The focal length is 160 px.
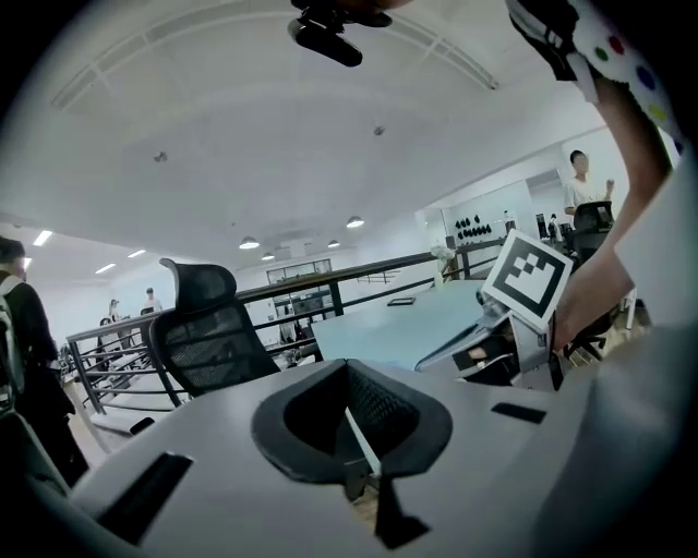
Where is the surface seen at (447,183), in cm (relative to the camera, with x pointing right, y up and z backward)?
(205.9, 195.2, -279.4)

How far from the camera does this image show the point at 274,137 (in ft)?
7.28

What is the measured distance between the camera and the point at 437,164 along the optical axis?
2.76 metres

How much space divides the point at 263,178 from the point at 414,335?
13.281 ft

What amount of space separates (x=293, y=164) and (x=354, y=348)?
3.77 metres

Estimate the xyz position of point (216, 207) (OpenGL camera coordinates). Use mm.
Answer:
(-3137, 1723, -3193)

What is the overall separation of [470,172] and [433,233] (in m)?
2.31

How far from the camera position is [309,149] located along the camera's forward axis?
2.72 meters

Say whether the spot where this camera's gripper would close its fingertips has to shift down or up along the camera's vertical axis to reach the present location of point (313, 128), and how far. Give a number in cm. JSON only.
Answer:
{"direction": "up", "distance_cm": 268.1}

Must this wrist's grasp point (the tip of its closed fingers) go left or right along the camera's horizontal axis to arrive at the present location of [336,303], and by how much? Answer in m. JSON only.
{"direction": "left", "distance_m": 0.076}

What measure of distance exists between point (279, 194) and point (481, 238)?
18.267 ft

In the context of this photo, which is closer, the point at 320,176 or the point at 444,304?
the point at 444,304

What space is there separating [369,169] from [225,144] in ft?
10.13

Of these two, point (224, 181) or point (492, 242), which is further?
point (224, 181)

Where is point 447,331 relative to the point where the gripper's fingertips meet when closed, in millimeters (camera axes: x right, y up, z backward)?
(328, -124, -377)

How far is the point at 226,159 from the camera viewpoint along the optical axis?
7.213 feet

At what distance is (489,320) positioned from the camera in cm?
13.3

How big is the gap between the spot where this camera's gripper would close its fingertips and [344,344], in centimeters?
49.9

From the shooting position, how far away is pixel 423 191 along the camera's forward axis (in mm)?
3406

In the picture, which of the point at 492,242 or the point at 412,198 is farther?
the point at 412,198

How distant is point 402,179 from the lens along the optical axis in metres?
3.69

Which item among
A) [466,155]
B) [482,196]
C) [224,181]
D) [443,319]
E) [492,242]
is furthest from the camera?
[482,196]

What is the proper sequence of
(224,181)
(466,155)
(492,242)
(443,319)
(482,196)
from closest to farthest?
(443,319) < (492,242) < (466,155) < (224,181) < (482,196)

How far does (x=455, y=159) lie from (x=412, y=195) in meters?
1.41

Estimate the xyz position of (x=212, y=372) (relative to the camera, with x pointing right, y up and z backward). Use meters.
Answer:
(-0.333, -0.231, -0.309)

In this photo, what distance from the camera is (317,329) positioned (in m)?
0.80

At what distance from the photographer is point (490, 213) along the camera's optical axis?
3.42 m
